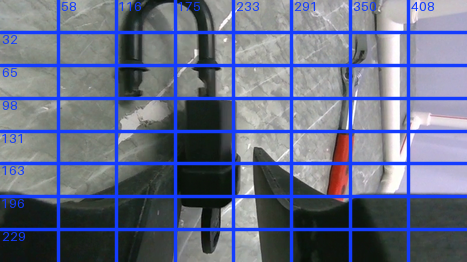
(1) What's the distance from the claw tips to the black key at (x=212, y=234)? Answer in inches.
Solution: 1.8
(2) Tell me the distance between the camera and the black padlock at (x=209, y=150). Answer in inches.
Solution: 4.6
